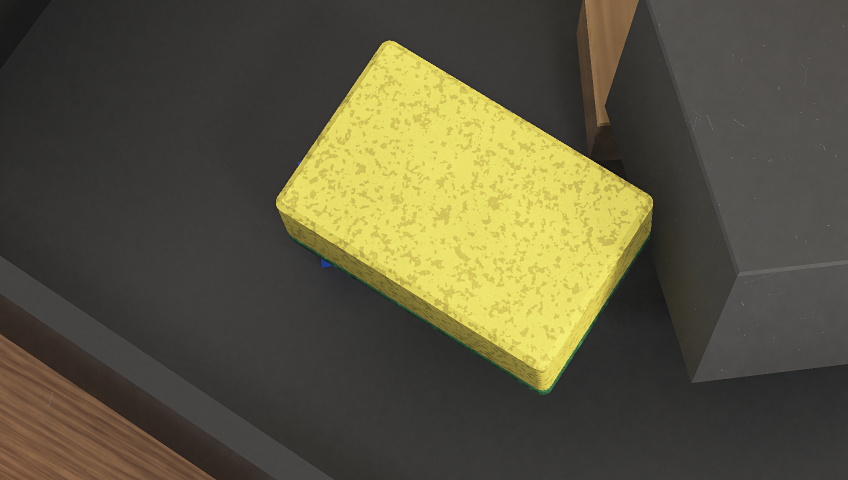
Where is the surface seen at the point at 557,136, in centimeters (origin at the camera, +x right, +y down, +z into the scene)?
(4.4, -3.4, 88.3)

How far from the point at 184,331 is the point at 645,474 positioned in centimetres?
15.5

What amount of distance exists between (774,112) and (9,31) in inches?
10.24

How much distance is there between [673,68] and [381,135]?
8.6 centimetres

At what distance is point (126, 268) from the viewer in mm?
873

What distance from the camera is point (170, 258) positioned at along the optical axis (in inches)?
34.39

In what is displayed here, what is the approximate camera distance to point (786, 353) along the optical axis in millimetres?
777

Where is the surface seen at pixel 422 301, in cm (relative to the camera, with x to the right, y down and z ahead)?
(0.0, 1.8, 76.8)

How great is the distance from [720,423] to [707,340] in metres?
0.10

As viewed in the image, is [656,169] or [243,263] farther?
[243,263]

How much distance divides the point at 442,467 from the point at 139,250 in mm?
121

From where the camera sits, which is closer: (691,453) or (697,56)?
(697,56)

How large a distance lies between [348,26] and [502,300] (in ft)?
0.54

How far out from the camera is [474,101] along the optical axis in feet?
2.55

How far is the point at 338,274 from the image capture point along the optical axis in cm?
87.2

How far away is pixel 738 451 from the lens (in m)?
0.86

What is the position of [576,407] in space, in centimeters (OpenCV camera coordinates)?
(4.9, 5.4, 86.2)

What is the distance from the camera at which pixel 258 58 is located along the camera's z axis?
889 millimetres

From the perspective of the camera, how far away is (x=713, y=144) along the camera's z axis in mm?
757

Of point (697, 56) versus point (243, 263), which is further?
point (243, 263)

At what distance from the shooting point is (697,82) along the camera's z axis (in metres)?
0.77
